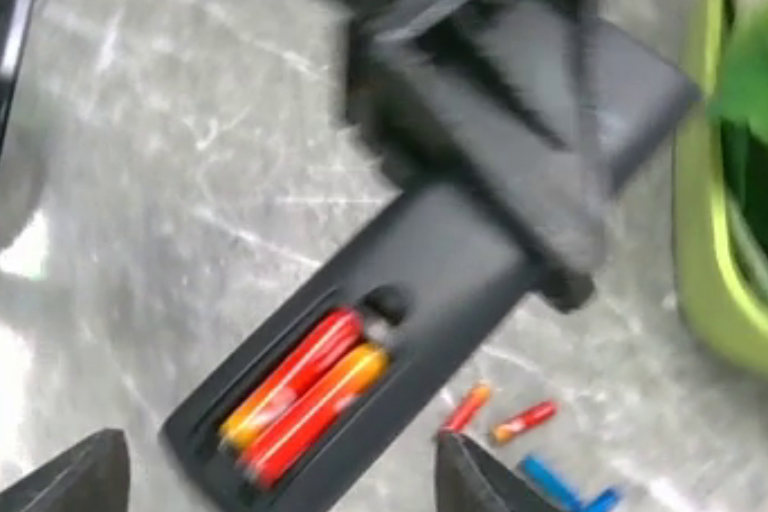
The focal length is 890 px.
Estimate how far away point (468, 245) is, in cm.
23.9
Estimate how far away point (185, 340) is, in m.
0.509
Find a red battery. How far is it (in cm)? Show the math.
Location: (333, 335)
Edge pixels: (227, 443), (356, 314)
Size in pixels = sqrt((356 - 227)^2 + (443 - 314)^2) = 182 px
Real size ≈ 4.6 cm
Depth = focal length * real size / size in pixels = 890 * 4.6 / 182 = 22.5 cm
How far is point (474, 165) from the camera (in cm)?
23.4
